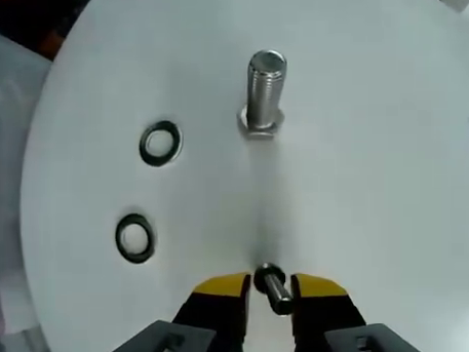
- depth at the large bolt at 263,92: 10.7 cm
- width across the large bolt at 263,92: 1.9 cm
